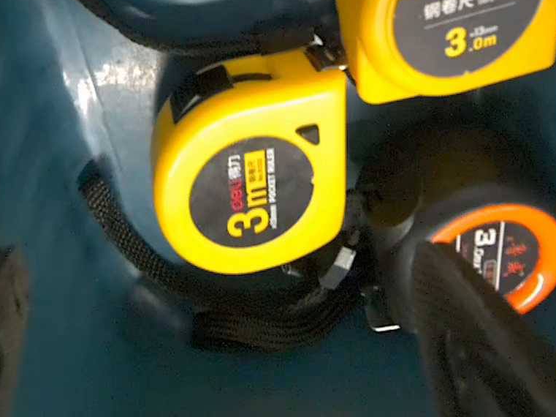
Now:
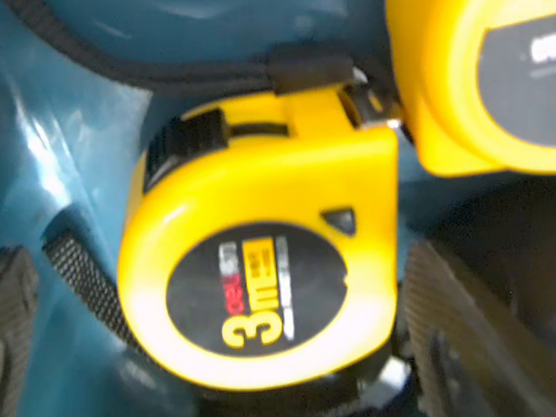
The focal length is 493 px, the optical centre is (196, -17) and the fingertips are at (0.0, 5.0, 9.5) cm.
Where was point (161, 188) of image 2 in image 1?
[187, 118]
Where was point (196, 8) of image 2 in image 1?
out of view
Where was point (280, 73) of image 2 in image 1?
[264, 40]
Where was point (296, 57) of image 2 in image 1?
[275, 29]
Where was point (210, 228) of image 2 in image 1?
[222, 145]
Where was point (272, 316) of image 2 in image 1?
[262, 211]
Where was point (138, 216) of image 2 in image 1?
[170, 140]
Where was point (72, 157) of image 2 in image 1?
[103, 115]
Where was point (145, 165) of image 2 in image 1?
[171, 106]
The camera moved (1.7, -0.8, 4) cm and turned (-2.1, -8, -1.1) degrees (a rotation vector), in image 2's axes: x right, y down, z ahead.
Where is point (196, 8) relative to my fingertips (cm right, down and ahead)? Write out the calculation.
Match in image 1: out of view, so can't triangulate
Depth by eye ≈ 9.7 cm
Right of the camera = (x - centre x) × depth / focal length = (196 - 196) × 9.7 / 493 = 0.0 cm
Down from the camera = (y - centre y) × depth / focal length = (8 - (-17)) × 9.7 / 493 = 0.5 cm
Offset = (right, down, depth) - fingertips = (0.0, 0.5, 9.7) - (0.0, 5.0, 9.5) = (0.0, -4.5, 0.2) cm
If I closed now, would that point be between the fingertips? no
